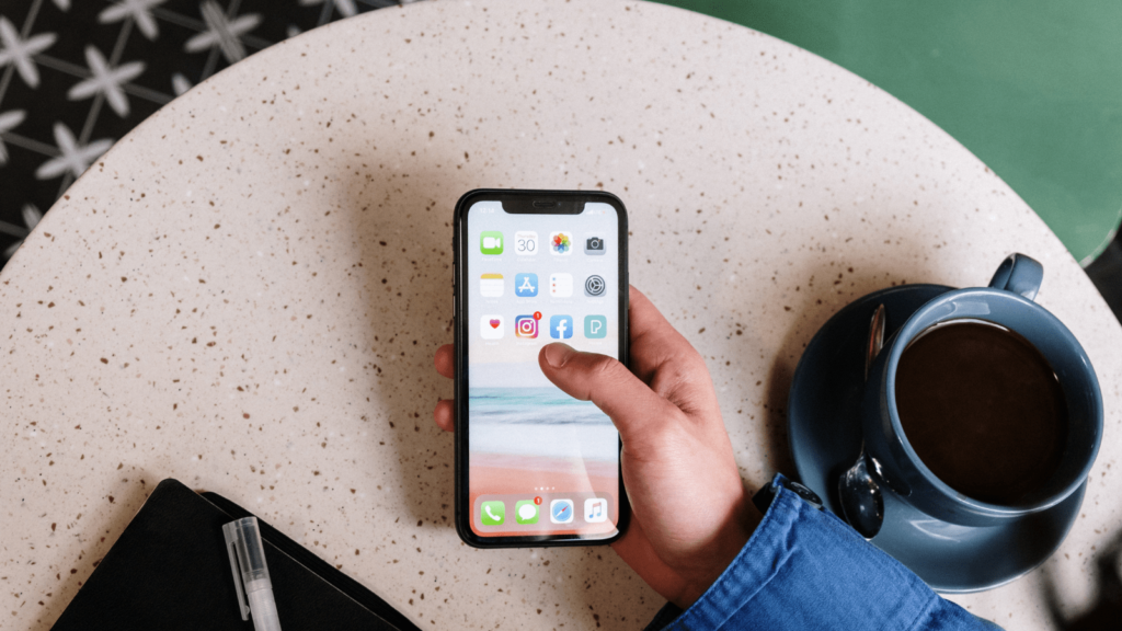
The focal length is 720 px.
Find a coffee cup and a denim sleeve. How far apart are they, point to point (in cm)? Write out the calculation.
Coffee cup: pixel (965, 420), depth ≈ 32.2 cm
Denim sleeve: pixel (815, 581), depth ≈ 29.3 cm
Offset across the image ≈ 9.9 cm
Depth offset = 32.2 − 29.3 = 2.9 cm
Distance = √(offset across the image² + depth offset²) = √(9.9² + 2.9²) = 10.3 cm
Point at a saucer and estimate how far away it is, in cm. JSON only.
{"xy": [902, 521], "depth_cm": 31.9}
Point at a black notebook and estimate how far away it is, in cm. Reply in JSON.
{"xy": [201, 577], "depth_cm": 30.3}
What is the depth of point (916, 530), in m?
0.32
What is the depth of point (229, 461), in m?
0.32
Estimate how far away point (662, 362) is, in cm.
32.6
